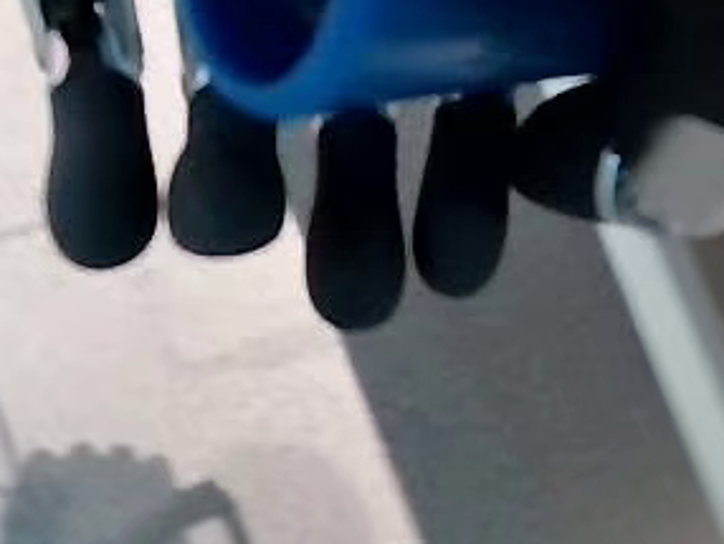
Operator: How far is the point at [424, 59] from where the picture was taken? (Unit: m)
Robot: Close to 0.077 meters.
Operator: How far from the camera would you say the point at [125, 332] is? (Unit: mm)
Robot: About 462 millimeters.
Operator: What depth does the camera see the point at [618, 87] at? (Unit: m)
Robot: Somewhere near 0.095 meters.
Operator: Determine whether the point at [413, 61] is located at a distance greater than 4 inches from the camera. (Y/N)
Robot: N
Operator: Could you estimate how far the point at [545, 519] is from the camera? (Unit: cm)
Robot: 56.0 centimeters from the camera.
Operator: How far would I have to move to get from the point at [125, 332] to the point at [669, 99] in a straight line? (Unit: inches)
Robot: Close to 16.4 inches.
